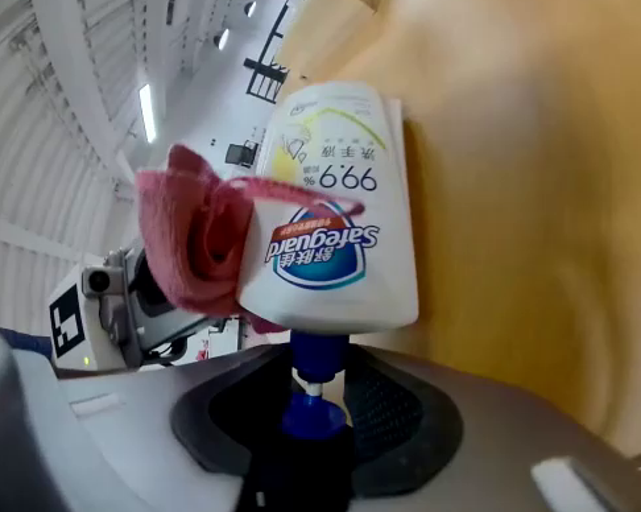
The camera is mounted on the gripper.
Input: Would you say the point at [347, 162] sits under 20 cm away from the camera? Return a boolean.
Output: True
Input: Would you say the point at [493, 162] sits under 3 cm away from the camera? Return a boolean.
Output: False
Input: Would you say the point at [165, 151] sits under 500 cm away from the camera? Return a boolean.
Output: True
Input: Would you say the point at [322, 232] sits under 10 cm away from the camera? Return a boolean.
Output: True
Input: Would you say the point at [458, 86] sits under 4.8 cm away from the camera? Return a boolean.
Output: False
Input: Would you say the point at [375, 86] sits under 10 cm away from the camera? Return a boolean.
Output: False
